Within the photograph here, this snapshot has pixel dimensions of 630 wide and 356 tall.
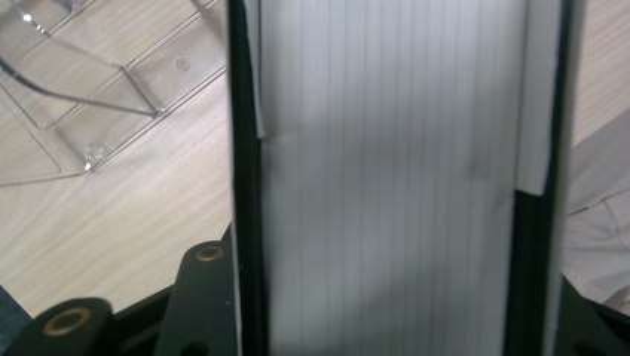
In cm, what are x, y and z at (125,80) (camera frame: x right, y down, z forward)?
(-15.0, -7.7, 25.3)

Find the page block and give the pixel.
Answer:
(385, 149)

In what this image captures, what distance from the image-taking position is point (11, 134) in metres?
0.251

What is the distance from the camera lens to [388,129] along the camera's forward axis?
0.054m

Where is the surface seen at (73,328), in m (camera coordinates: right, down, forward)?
(-0.046, 0.028, 0.060)

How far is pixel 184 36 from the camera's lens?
25.2 cm

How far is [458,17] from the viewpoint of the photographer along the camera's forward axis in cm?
5.2

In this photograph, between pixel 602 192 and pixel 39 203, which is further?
pixel 602 192

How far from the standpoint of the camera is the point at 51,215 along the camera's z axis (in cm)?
26.0

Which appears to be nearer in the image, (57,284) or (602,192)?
(57,284)

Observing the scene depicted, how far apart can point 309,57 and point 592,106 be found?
1.068 feet

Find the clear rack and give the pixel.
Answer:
(89, 82)

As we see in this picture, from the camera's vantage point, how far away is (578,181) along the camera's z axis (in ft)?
1.204

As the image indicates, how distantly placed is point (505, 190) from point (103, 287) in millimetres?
312

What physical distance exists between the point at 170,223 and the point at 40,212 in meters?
0.103

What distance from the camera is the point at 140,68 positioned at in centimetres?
25.3

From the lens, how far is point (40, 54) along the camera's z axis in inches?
9.76

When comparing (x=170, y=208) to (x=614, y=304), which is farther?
(x=614, y=304)
